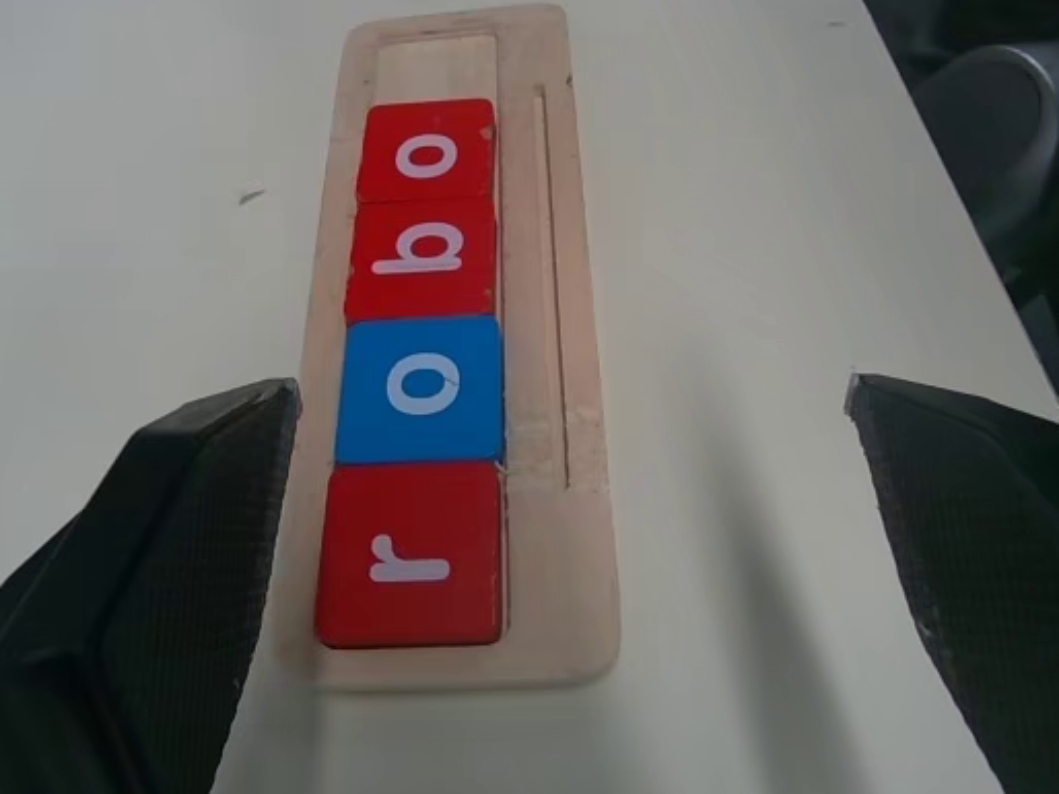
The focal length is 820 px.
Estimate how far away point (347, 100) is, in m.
0.198
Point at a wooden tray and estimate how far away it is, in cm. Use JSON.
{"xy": [499, 54], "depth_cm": 19.9}
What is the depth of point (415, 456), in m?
0.136
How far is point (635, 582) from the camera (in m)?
0.131
